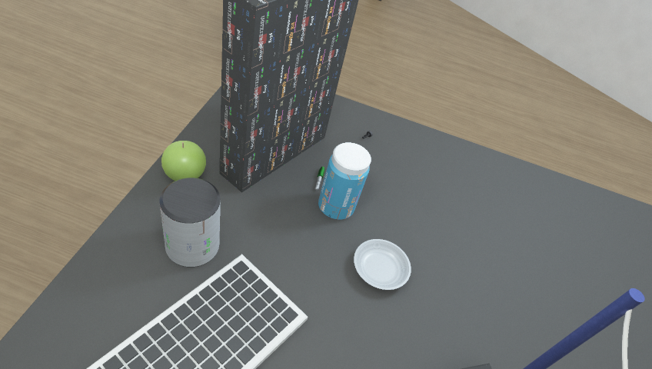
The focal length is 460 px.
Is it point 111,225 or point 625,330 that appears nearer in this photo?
point 625,330

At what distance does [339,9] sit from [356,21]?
7.466 ft

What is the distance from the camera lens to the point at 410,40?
2765 mm

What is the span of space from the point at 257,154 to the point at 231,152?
0.04 m

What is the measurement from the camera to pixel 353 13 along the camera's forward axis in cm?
67.9

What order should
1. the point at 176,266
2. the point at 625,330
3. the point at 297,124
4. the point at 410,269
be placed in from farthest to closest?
1. the point at 297,124
2. the point at 410,269
3. the point at 176,266
4. the point at 625,330

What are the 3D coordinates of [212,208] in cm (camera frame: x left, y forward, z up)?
(14.2, 57.7, -3.0)

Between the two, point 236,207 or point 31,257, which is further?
point 31,257

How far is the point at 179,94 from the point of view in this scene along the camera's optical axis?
81.13 inches

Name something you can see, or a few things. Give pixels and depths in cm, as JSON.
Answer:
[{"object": "jar", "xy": [344, 181], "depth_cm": 67.1}, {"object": "bowl", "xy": [382, 264], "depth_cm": 69.8}, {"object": "can", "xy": [191, 221], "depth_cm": 56.2}]

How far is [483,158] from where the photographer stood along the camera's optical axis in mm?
914

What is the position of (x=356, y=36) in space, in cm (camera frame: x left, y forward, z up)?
(-17.6, 267.7, 85.6)

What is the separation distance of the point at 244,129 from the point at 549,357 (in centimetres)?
45.7

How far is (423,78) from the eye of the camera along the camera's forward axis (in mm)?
2516

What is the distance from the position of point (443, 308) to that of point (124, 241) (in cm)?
46.5

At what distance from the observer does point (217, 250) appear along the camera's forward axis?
65.4cm

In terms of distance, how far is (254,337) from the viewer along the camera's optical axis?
57.4cm

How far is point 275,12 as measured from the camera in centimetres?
54.3
